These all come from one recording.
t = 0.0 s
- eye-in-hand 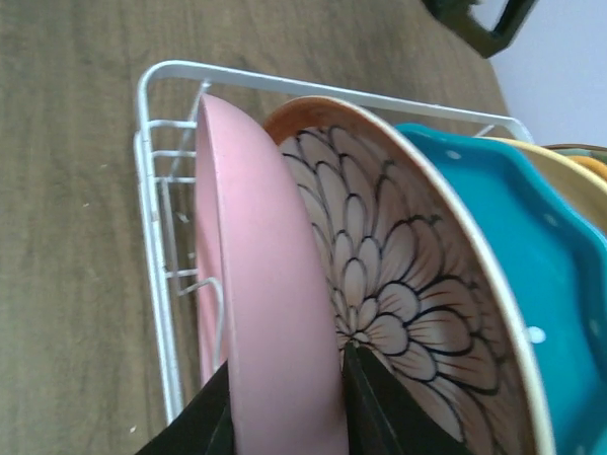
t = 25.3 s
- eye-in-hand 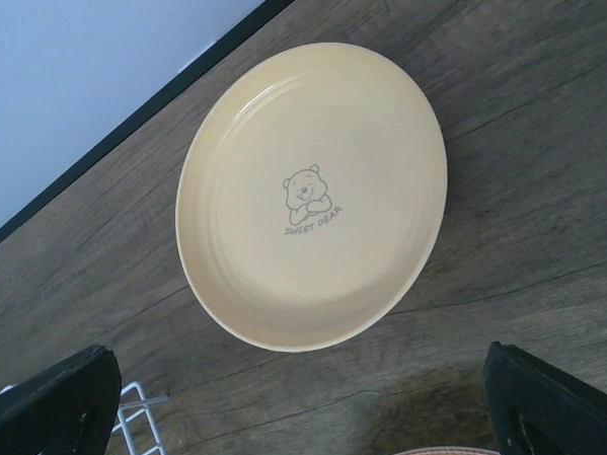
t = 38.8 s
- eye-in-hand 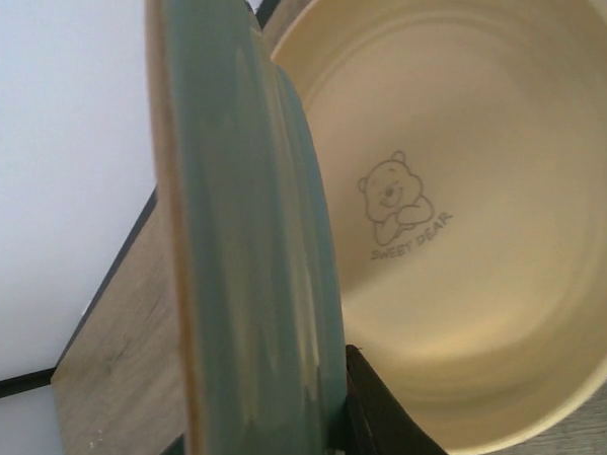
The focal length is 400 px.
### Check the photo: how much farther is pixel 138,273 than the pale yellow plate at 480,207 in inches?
11.3

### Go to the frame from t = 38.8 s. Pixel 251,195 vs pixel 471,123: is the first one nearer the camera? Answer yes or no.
yes

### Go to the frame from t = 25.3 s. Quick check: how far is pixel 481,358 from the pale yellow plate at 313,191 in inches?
5.7

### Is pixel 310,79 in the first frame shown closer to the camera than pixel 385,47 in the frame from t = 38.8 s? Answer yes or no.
no

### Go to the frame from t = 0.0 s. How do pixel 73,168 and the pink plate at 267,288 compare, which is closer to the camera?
pink plate at 267,288

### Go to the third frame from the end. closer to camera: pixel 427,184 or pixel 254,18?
pixel 427,184

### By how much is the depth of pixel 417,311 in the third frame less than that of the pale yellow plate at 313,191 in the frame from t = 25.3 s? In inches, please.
3.8

